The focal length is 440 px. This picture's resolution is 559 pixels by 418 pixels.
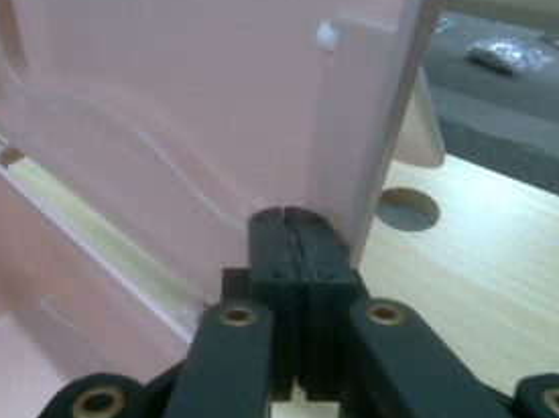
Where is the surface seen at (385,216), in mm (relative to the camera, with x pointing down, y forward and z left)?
(6, 350, -81)

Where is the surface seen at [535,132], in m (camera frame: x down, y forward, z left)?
(-0.212, 1.288, -0.708)

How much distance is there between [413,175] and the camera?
1.248 ft

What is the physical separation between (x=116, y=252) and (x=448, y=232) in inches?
9.69

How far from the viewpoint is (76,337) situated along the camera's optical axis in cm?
26.2

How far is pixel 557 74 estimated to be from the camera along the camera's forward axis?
148.8 cm

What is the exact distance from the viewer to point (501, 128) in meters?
1.307

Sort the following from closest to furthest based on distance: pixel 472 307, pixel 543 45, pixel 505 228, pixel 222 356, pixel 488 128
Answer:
pixel 222 356 < pixel 472 307 < pixel 505 228 < pixel 488 128 < pixel 543 45

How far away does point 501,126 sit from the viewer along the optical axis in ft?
4.303

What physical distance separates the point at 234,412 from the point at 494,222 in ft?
1.094

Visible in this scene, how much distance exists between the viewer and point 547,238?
0.330m

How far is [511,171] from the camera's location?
1188 mm

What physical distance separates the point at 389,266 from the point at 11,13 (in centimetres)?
26.9

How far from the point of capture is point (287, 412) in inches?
9.37

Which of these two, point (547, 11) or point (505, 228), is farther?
point (547, 11)

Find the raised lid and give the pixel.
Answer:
(200, 100)

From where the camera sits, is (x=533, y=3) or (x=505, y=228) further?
(x=533, y=3)

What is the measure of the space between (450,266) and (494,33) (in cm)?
170.2
